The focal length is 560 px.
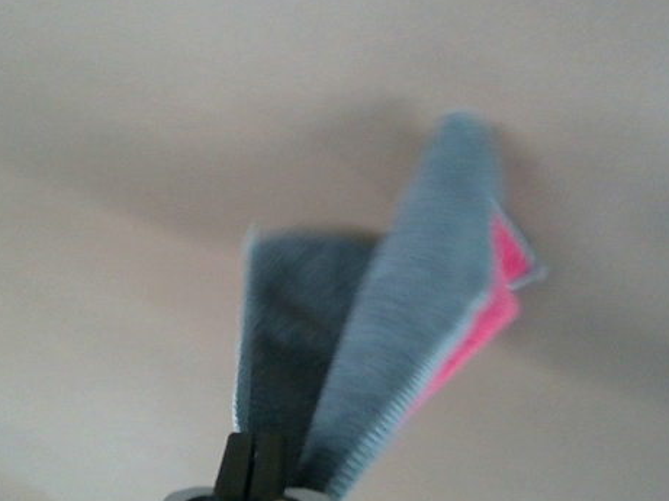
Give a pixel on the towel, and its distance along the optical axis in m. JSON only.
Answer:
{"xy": [395, 333], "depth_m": 0.170}

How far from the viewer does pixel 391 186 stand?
36.2 centimetres

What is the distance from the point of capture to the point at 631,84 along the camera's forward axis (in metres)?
0.31

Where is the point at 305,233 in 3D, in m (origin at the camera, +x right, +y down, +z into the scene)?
(-0.020, -0.012, 0.385)

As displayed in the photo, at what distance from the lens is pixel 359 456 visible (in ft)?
0.49

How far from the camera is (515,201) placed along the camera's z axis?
1.143ft

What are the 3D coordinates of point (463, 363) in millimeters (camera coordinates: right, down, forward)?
(89, 79, 397)

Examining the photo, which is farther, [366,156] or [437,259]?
[366,156]

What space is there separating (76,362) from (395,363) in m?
0.40

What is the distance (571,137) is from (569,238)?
0.06 meters

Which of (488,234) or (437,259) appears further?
(488,234)

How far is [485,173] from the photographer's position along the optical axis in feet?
1.05

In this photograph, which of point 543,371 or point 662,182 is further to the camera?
point 543,371

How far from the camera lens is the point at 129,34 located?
14.20 inches

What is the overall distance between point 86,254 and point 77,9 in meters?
0.18

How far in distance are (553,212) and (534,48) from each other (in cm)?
9.5

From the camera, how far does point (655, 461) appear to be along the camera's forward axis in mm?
392

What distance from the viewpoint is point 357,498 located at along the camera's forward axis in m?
0.46
